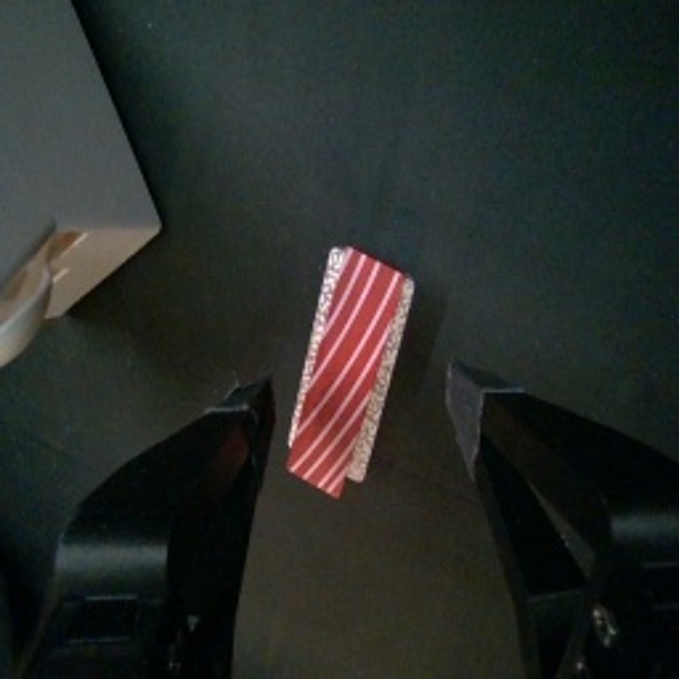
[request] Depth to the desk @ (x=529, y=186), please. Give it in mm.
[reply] 169 millimeters
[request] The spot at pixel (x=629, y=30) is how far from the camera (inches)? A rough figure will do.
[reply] 6 inches
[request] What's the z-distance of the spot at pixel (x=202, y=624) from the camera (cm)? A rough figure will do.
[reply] 10 centimeters
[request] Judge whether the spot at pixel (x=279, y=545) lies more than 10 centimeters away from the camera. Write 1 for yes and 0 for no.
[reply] 1
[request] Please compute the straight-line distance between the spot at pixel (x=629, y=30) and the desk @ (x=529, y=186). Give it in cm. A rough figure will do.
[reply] 5 centimeters
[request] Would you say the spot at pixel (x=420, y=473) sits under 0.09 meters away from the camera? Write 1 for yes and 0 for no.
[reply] 0
